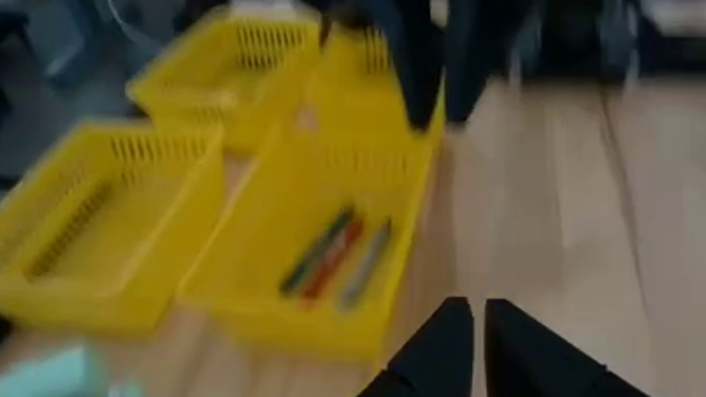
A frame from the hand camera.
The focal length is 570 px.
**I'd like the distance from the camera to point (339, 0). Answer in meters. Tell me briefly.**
The distance from the camera to point (339, 0) is 0.326 meters.

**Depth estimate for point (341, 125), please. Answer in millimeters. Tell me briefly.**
Seen from the camera, point (341, 125) lies at a depth of 450 millimeters.

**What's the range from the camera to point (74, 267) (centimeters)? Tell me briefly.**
In this image, the depth of point (74, 267) is roughly 40.5 centimeters.

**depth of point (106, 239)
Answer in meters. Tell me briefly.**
Point (106, 239) sits 0.424 meters from the camera.

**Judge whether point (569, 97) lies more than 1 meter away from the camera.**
No

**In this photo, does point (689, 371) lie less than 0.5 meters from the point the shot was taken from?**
Yes

